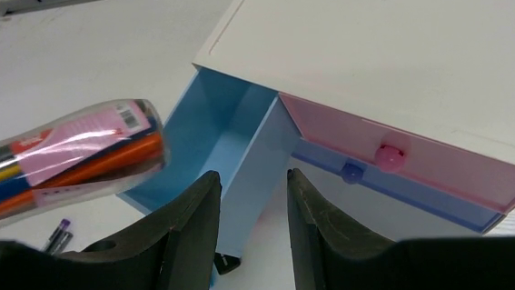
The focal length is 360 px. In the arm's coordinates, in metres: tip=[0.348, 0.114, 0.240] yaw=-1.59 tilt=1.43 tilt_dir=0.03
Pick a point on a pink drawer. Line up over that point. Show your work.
Pink drawer: pixel (495, 185)
Where the gripper would land: (290, 217)
Error right in the image ≈ 0.110 m
Error up in the image ≈ 0.015 m
Image right, in the arm's axes = (cos(yaw), sin(yaw)) = (cos(-1.59), sin(-1.59)) = (-0.019, -1.000)
Image up, in the arm's axes = (-sin(yaw), cos(yaw)) = (1.000, -0.019)
Move = error right × image right + error up × image up = 0.110 × (-0.019, -1.000) + 0.015 × (1.000, -0.019) = (0.013, -0.110) m
Goal = tip + move = (0.348, 0.114) + (0.013, -0.110) = (0.361, 0.004) m
Length of the move = √(0.013² + (-0.110)²) = 0.111 m
Lined up to begin with (within 0.02 m)? 0.111 ≥ 0.02, so no
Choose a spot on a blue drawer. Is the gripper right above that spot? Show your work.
Blue drawer: pixel (231, 127)
Where the gripper would land: (290, 217)
Error right in the image ≈ -0.070 m
Error up in the image ≈ 0.111 m
Image right, in the arm's axes = (cos(yaw), sin(yaw)) = (cos(-1.59), sin(-1.59)) = (-0.019, -1.000)
Image up, in the arm's axes = (-sin(yaw), cos(yaw)) = (1.000, -0.019)
Move = error right × image right + error up × image up = -0.070 × (-0.019, -1.000) + 0.111 × (1.000, -0.019) = (0.112, 0.068) m
Goal = tip + move = (0.348, 0.114) + (0.112, 0.068) = (0.460, 0.182) m
Length of the move = √(0.112² + 0.068²) = 0.131 m
Lined up (within 0.02 m)? 0.131 ≥ 0.02, so no
